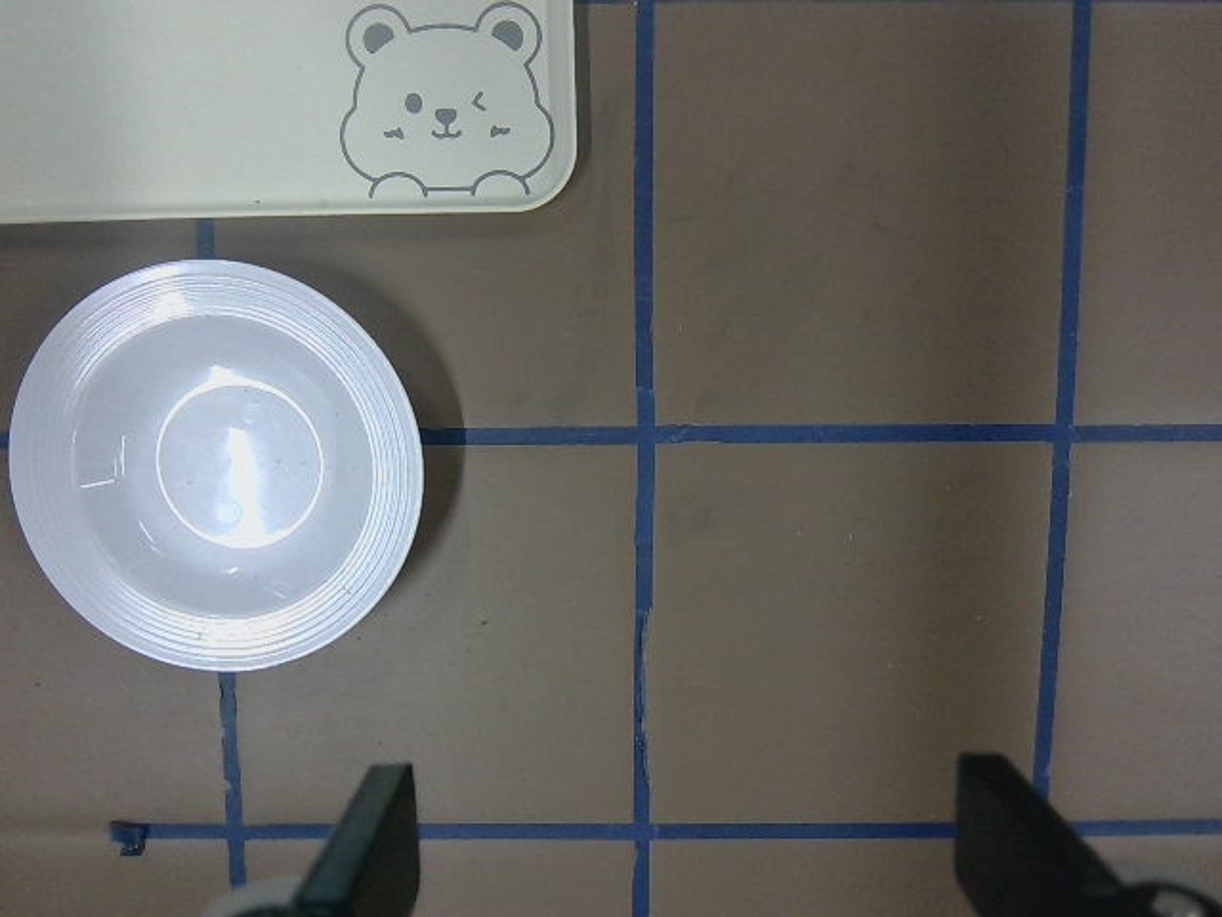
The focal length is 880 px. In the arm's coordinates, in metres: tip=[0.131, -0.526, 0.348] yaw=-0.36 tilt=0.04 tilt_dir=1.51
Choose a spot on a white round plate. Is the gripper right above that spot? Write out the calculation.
White round plate: pixel (218, 467)
Going straight down, the gripper lands at: (645, 525)
Gap right in the picture ~ -0.239 m
Gap up in the picture ~ 0.037 m
Picture right, in the arm's axes = (cos(yaw), sin(yaw)) = (cos(-0.36), sin(-0.36)) = (0.936, -0.352)
Picture up, in the arm's axes = (-sin(yaw), cos(yaw)) = (0.352, 0.936)
Move = gap right * picture right + gap up * picture up = -0.239 * (0.936, -0.352) + 0.037 * (0.352, 0.936) = (-0.211, 0.119) m
Goal = tip + move = (0.131, -0.526) + (-0.211, 0.119) = (-0.080, -0.407) m
Distance to move = sqrt((-0.211)**2 + 0.119**2) = 0.242 m
Lined up (within 0.02 m)? 0.242 >= 0.02, so no
